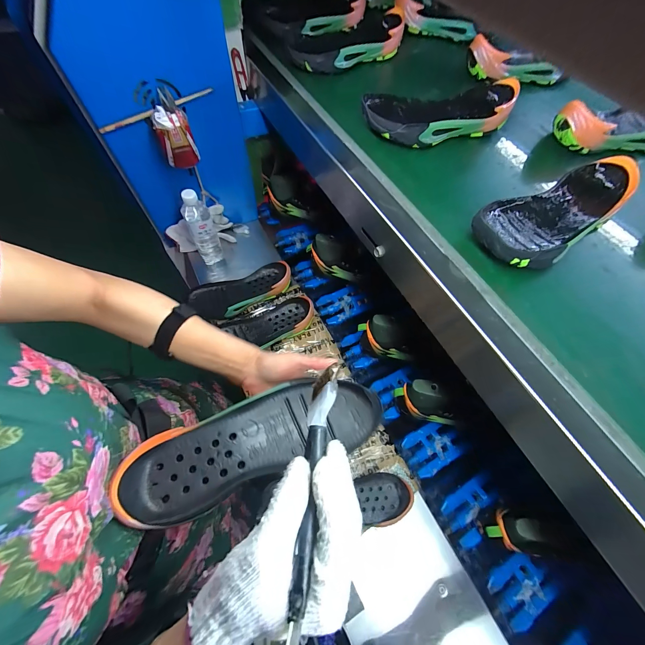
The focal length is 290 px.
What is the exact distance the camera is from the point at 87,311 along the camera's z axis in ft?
1.137

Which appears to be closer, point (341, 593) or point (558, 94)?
point (341, 593)

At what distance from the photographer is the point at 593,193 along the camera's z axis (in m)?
0.427

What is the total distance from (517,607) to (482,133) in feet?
2.865

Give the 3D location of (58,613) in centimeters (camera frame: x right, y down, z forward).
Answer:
(-15.0, 16.5, 16.3)

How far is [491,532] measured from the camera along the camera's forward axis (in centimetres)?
50.6

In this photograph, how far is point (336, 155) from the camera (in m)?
0.482

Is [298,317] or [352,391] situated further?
[298,317]

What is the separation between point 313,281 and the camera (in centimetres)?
83.7

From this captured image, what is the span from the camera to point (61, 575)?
0.167 m

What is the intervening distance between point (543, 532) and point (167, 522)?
0.578 meters

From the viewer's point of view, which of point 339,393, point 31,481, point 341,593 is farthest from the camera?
point 339,393

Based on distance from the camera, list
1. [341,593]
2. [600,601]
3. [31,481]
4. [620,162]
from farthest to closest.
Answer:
[600,601]
[620,162]
[341,593]
[31,481]

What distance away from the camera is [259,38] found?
61.1 cm

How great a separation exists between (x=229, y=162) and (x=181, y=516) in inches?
32.72

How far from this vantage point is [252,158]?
0.788 metres

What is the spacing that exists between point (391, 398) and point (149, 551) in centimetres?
53.3

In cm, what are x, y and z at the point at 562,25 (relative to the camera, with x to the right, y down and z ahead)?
(51.5, -63.6, 61.4)

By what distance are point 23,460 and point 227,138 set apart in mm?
780

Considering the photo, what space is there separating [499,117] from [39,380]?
2.262ft

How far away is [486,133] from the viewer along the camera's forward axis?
20.00 inches

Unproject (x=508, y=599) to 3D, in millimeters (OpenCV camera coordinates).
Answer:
(349, 519, 536)

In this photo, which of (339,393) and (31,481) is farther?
(339,393)
